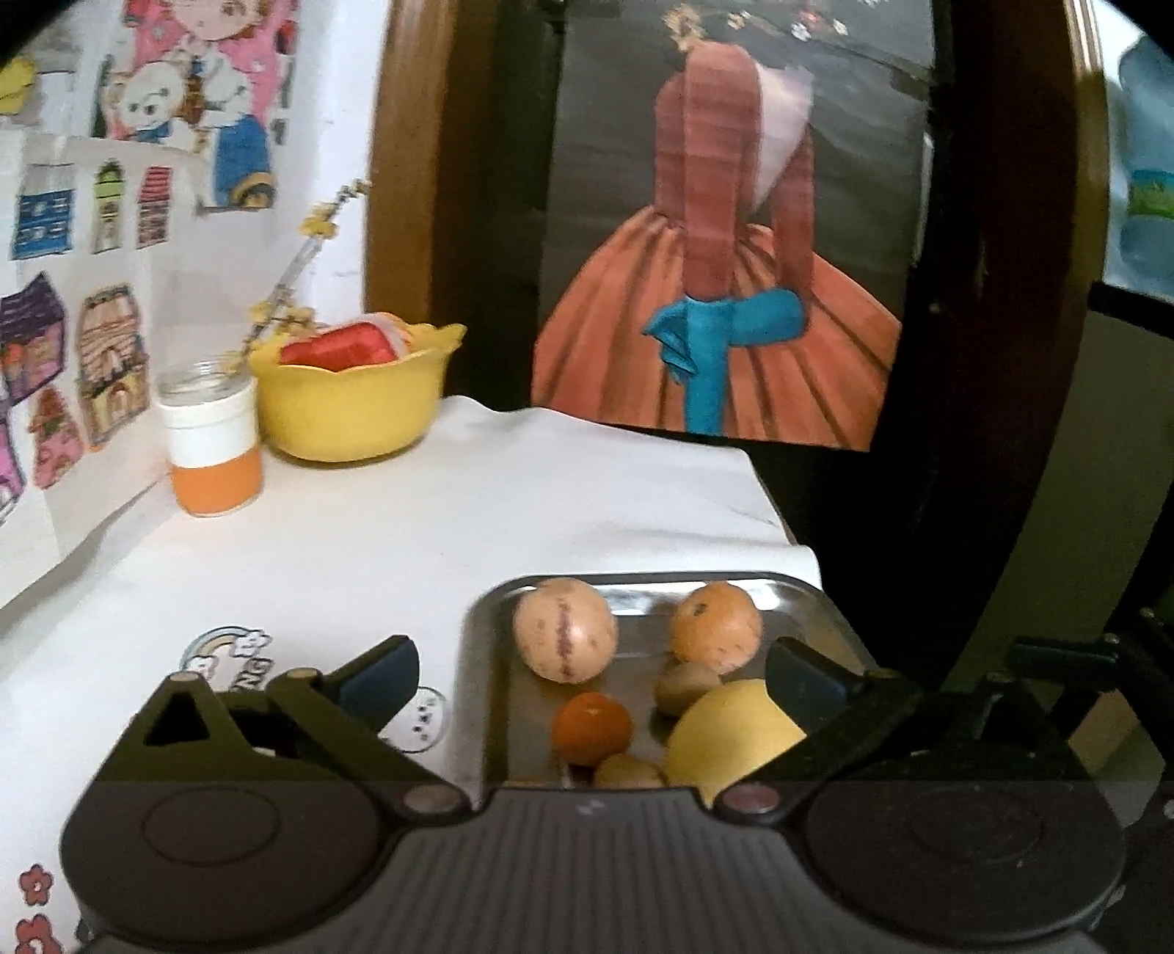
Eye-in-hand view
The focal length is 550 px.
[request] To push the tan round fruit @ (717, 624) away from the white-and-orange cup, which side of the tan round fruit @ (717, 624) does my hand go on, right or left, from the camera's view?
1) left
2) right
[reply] 1) left
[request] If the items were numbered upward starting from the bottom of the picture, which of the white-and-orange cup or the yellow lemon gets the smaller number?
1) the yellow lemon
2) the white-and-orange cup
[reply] 1) the yellow lemon
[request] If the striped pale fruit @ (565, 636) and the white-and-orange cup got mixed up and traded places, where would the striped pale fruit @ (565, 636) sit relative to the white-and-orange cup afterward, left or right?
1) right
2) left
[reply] 2) left
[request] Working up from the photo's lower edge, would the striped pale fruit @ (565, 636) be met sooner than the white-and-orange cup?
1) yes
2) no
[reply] 1) yes
